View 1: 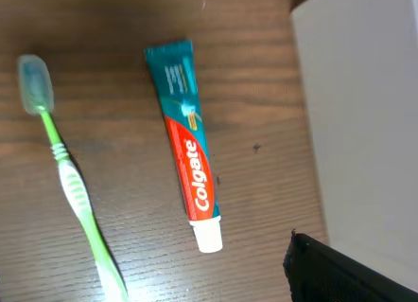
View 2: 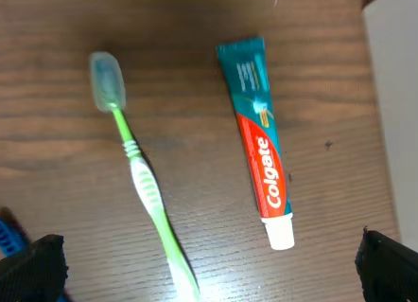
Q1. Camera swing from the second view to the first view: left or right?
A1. right

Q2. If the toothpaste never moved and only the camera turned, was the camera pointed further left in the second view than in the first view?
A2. yes

